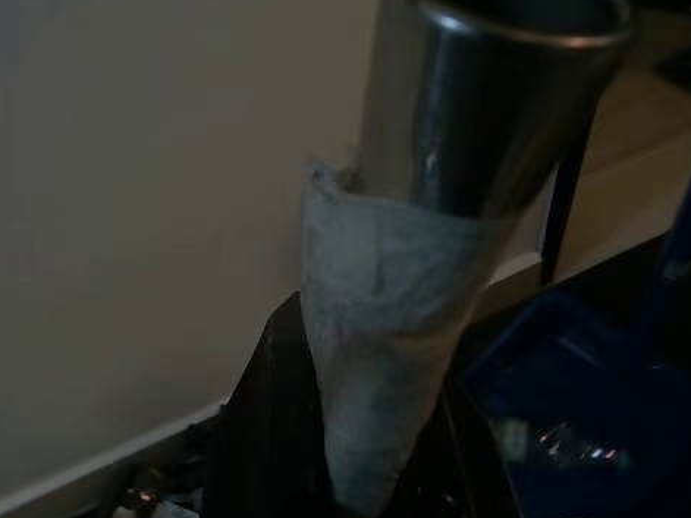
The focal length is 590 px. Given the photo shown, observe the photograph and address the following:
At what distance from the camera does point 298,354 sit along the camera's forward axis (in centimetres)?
7.2

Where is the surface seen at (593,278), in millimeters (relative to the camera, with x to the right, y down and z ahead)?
(348, 27, 858)

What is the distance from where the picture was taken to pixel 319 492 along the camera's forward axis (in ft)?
0.20

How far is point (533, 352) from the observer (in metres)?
0.79

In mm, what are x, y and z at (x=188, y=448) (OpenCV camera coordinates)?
(-173, 210, 644)

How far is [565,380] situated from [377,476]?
766 millimetres

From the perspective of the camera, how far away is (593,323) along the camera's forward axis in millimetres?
790

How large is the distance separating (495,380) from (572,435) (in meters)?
0.11

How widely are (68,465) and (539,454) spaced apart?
52.8cm

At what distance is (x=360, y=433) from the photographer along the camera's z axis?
6.1 centimetres

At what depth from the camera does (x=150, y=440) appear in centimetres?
64.4

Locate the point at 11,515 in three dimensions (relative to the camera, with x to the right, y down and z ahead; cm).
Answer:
(-36.2, 27.8, 61.3)

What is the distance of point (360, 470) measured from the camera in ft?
0.21

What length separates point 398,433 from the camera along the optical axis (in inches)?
2.43

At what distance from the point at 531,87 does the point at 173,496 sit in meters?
0.67

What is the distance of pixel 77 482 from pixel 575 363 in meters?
0.62

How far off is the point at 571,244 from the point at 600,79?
884 mm

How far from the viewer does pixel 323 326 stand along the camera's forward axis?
6.2 cm
